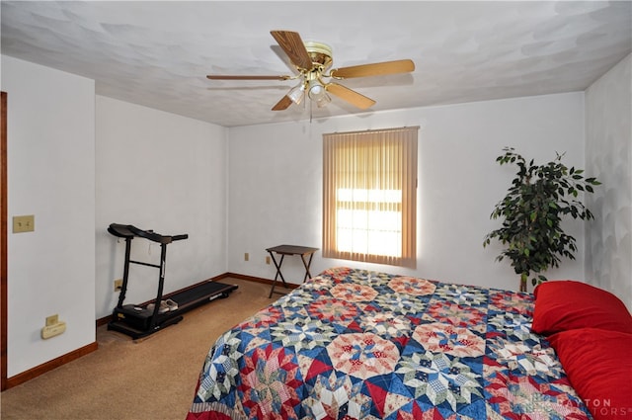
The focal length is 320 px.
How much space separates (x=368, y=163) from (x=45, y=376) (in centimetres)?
363

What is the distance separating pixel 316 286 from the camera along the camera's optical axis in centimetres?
253

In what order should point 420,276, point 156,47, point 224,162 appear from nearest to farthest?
point 156,47
point 420,276
point 224,162

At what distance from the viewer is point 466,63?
238cm

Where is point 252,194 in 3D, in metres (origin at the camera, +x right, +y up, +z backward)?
(-0.98, 0.24, -4.85)

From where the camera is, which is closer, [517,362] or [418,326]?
[517,362]

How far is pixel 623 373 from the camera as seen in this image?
113 centimetres

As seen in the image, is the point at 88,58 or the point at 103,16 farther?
the point at 88,58

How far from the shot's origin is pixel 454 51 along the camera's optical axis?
85.4 inches

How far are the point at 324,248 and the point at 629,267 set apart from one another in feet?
9.67

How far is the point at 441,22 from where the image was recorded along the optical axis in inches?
70.7

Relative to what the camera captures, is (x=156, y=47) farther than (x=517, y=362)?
Yes

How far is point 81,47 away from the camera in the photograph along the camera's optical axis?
2125mm

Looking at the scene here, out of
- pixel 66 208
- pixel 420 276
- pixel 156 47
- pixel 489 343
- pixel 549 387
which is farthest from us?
pixel 420 276

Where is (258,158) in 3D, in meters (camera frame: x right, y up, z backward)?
(-0.87, 0.77, -4.76)

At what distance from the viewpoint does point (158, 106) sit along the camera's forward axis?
12.0 ft

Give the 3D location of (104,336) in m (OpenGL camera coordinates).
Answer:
(-2.06, -1.23, -3.08)

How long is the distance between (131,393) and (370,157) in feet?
10.7

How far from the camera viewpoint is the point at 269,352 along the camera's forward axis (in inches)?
61.6

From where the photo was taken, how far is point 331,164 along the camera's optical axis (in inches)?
165

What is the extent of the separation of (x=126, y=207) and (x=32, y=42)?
1.86 m

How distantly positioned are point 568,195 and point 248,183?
12.9 feet

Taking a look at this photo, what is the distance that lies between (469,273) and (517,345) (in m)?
2.06
